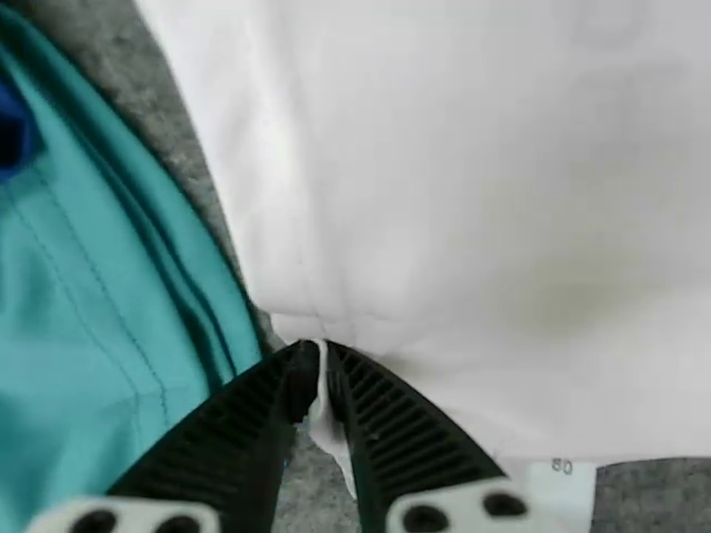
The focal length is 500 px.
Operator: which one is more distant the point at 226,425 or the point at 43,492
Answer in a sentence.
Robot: Of the point at 226,425 and the point at 43,492, the camera is farther from the point at 43,492.
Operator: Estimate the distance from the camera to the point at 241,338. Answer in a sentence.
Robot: Along the camera's viewing axis, the point at 241,338 is 118 mm out.
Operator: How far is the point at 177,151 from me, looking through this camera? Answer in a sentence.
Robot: From the viewpoint of this photo, the point at 177,151 is 100 mm away.
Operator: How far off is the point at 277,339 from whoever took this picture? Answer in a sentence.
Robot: The point at 277,339 is at a depth of 121 mm.
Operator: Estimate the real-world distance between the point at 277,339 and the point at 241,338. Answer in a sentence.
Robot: Measured point to point, the point at 277,339 and the point at 241,338 are 8 mm apart.
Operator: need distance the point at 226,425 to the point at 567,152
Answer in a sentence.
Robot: The point at 226,425 and the point at 567,152 sit about 84 mm from each other.
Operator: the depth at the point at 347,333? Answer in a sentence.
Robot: The camera sees the point at 347,333 at a depth of 118 mm.
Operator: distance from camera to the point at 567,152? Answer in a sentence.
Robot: In camera coordinates, the point at 567,152 has a depth of 101 mm.
